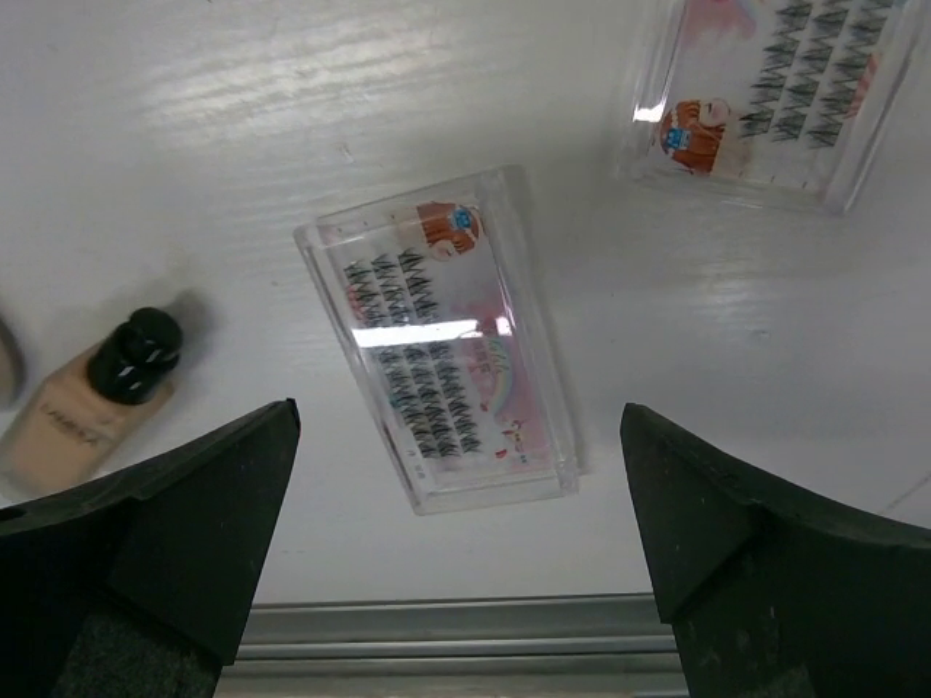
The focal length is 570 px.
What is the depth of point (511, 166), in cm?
16.6
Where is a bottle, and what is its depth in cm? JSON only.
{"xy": [98, 399], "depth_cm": 18.9}
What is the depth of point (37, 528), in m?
0.07
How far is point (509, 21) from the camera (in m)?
0.15
